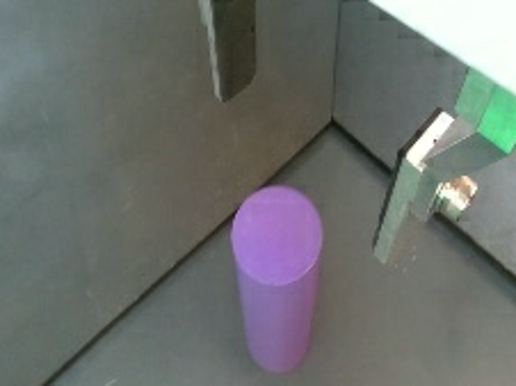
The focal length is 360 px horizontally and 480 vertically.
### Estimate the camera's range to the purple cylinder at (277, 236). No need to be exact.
19 cm

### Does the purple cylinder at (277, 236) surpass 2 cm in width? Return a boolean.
True

